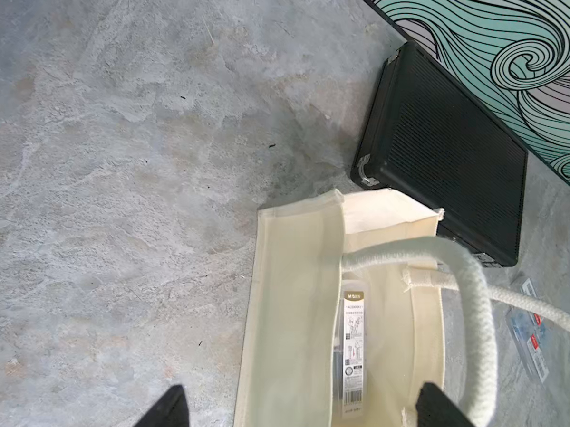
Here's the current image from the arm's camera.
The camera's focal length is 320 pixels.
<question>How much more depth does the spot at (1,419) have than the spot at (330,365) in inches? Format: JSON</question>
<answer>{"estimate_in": 1.7}</answer>
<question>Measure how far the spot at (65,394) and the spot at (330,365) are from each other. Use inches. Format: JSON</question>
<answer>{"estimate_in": 9.1}</answer>
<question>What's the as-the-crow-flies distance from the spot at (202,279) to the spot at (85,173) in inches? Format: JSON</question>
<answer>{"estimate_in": 5.8}</answer>
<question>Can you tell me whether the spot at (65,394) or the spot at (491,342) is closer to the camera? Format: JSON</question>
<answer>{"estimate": "spot at (491,342)"}</answer>
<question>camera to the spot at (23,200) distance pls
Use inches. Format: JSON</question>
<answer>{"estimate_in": 11.5}</answer>
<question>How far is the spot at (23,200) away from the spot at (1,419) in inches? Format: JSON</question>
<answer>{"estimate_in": 6.5}</answer>
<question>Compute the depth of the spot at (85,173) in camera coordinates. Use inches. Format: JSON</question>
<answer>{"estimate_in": 12.4}</answer>
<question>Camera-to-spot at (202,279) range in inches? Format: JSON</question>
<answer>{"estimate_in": 13.6}</answer>
